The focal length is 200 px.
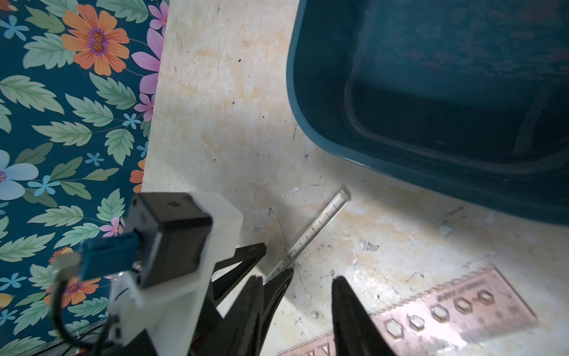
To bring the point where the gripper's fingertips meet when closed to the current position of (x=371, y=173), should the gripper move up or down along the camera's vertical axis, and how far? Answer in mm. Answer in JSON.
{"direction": "up", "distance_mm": 50}

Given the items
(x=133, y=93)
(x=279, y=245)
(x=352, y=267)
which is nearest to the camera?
(x=352, y=267)

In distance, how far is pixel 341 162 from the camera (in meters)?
0.171

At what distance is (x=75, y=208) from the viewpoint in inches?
16.59

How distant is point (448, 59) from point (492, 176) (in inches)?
2.88

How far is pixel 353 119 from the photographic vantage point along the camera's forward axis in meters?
0.162

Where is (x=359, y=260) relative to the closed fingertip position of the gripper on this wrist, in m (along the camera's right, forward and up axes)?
(0.053, 0.066, -0.015)

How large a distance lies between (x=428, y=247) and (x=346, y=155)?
92 millimetres

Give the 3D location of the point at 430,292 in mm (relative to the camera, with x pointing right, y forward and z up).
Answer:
(92, 134, -75)

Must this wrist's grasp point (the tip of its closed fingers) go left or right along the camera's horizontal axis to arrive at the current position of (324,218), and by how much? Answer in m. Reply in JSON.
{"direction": "right", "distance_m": 0.027}

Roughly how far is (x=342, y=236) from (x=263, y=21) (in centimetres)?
23.3

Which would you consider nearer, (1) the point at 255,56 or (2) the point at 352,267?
(2) the point at 352,267

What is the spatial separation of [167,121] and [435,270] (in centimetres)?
42.5

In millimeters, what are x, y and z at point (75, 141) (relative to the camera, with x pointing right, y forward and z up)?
(-428, 389, 58)

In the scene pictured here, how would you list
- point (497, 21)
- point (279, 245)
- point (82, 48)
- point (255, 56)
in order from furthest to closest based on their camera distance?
1. point (82, 48)
2. point (255, 56)
3. point (279, 245)
4. point (497, 21)

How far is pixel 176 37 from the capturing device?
34.4cm

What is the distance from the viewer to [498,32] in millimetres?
115

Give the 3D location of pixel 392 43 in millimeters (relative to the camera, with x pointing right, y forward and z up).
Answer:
(73, 147, 90)

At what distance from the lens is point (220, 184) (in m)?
0.268

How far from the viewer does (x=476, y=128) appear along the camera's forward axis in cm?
12.0

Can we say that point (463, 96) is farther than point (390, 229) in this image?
No

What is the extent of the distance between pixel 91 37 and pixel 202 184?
0.347 meters

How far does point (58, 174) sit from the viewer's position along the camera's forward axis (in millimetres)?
387

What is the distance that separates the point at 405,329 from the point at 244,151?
0.215m

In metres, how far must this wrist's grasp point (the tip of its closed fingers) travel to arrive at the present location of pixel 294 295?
0.119

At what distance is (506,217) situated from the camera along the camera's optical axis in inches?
4.52
